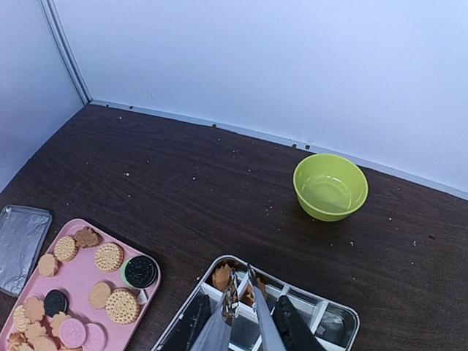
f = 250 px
Input: How far should you strafe to line up with the lime bowl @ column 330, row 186? (Unit: centimeters)
Output: I'd say 14.7 centimetres right.
Input: If the gripper moves 43 centimetres in the direction it points, is it still short of the lime bowl, or not?
Output: No.
